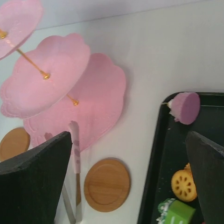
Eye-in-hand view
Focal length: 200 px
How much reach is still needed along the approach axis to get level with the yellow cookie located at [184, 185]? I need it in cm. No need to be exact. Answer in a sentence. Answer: The yellow cookie located at [184, 185] is 2cm ahead.
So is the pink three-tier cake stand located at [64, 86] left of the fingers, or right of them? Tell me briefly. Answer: From what I can see, left.
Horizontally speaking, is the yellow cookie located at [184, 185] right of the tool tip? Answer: Yes.
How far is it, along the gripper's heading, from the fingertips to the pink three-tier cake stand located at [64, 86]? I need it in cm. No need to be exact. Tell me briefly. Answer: Around 17cm to go.
